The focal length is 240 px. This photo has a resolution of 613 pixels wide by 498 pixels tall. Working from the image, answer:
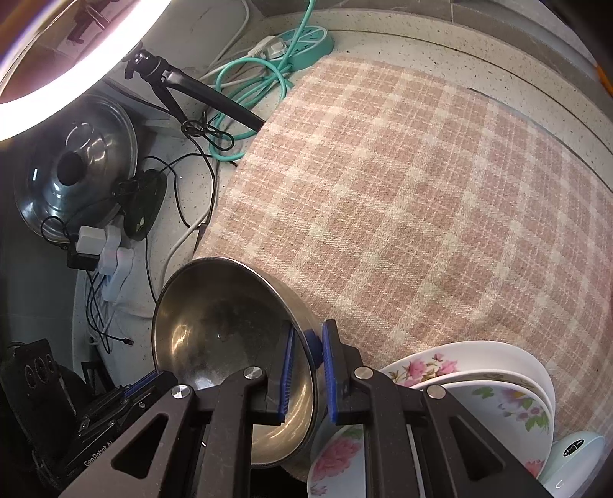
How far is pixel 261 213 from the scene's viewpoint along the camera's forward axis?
0.211 metres

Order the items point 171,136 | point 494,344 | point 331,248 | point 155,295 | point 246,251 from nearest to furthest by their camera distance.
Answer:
point 494,344, point 331,248, point 246,251, point 155,295, point 171,136

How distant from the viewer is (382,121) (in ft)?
0.581

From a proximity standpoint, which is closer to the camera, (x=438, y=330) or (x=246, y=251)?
(x=438, y=330)

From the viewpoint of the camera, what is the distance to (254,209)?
215 millimetres

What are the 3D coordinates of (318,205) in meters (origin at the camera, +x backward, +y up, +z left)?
(-0.189, 0.050, -0.009)

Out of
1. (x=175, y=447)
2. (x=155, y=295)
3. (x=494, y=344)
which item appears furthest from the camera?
(x=155, y=295)

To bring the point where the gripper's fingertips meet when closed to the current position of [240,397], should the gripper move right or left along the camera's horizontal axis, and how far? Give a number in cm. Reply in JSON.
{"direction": "left", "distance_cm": 2.3}

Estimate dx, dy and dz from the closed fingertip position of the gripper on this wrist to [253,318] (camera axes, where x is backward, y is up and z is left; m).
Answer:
(-0.029, 0.001, 0.039)

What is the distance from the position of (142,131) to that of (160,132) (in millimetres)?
62

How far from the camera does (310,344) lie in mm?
109

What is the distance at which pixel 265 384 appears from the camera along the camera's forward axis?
0.077 meters

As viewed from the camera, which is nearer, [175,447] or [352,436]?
[175,447]

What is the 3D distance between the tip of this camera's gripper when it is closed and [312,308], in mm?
55

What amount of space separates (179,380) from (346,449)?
0.445ft

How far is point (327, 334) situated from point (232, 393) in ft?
0.172

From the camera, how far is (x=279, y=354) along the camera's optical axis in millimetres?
91

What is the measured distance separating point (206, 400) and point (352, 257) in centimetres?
13.9

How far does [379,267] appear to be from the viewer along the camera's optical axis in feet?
0.551

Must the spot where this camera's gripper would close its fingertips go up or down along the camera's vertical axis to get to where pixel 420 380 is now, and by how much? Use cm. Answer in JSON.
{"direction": "down", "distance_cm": 3.6}

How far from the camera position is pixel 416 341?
152 millimetres

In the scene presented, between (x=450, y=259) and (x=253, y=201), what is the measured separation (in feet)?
0.583

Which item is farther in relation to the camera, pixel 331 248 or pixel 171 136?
pixel 171 136

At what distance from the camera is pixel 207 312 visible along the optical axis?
17.0 cm

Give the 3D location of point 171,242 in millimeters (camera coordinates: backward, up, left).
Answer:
(-302, 35, 198)

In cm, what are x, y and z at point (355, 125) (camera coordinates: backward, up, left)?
(-18.6, 12.9, -4.4)

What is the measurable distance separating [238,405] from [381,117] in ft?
0.758
